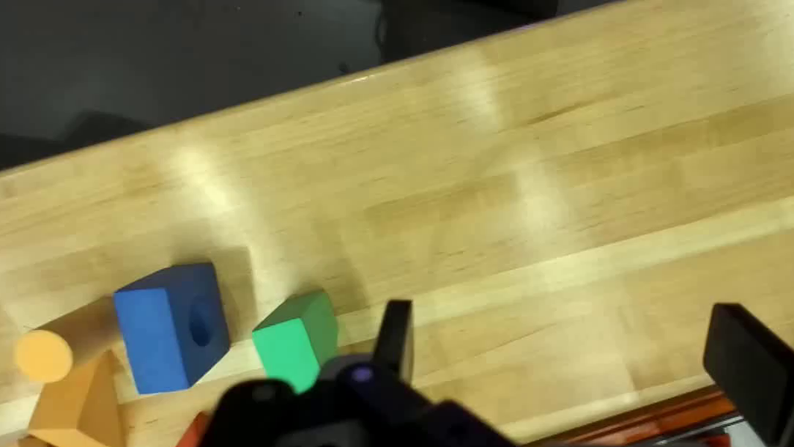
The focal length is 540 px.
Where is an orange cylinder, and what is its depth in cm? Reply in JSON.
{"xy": [44, 356], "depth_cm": 36.1}
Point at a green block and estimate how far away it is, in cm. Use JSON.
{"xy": [288, 350], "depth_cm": 36.2}
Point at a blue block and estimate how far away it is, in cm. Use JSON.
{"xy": [162, 327], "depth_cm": 35.8}
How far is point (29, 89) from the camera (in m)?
1.365
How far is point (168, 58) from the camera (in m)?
1.358
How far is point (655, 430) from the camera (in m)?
0.453
